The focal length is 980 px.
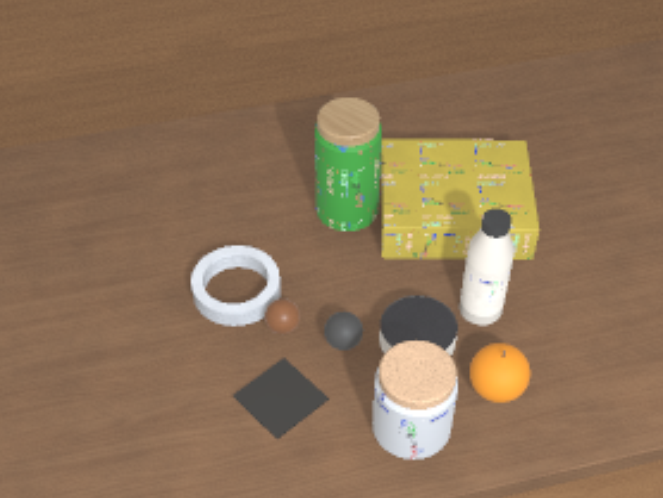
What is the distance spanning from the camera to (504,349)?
1.02m

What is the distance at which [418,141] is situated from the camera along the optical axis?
1.25 meters

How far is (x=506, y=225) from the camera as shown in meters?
1.02

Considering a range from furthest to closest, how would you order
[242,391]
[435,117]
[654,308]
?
[435,117], [654,308], [242,391]

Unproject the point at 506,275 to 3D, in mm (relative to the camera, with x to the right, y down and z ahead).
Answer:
(190, 28, 1063)

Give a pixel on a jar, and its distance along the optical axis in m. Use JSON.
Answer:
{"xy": [347, 163], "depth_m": 1.125}

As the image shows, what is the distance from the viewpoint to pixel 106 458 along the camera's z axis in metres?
1.00

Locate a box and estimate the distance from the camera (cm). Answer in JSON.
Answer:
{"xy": [454, 196], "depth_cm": 118.0}

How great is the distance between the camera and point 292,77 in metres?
2.65

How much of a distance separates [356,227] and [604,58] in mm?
502

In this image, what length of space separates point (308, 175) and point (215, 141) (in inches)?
5.55

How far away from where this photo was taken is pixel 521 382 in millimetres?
1011

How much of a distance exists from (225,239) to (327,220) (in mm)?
128

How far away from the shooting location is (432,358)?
95.4cm

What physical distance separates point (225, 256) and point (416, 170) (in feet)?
0.84

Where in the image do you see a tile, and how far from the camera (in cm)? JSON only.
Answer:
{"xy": [280, 399], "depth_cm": 104.6}

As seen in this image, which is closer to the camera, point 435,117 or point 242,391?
point 242,391

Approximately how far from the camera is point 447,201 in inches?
46.24

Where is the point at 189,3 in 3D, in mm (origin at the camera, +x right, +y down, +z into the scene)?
(-407, -703, 2878)
